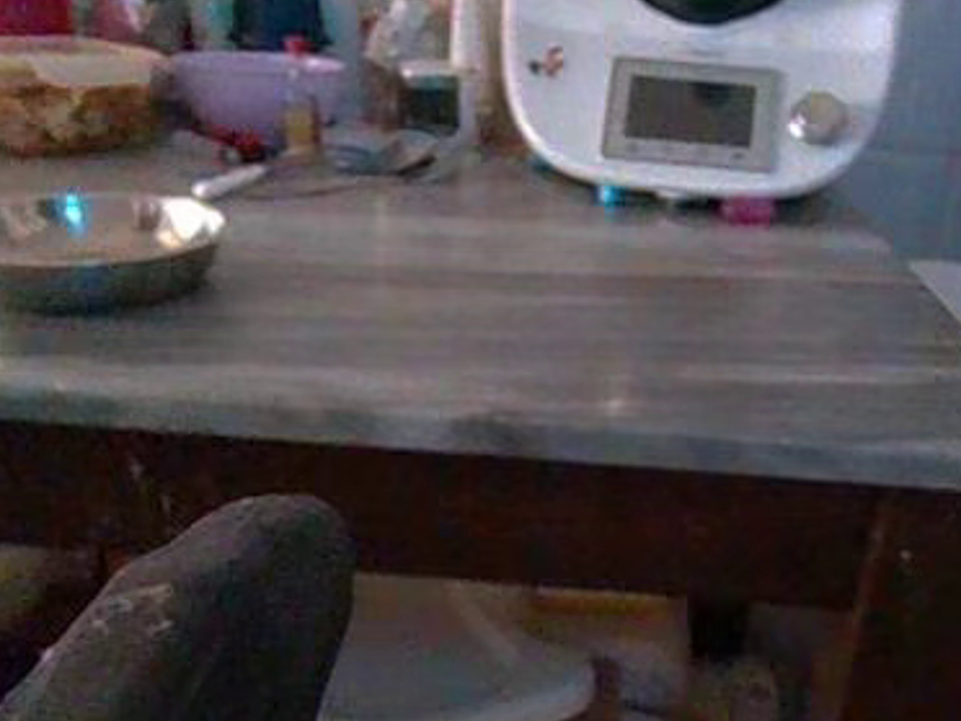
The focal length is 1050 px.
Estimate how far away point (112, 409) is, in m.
0.386
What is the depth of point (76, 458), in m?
0.398
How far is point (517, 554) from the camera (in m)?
0.436
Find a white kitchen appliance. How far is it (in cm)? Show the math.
Pixel: (706, 34)
Edges: (502, 41), (897, 41)
Size in the image = 897 - 502 = 395 px
True size: about 27.2 cm
Distance from the camera = focal length * true size / size in the image = 1050 * 27.2 / 395 = 72.3 cm
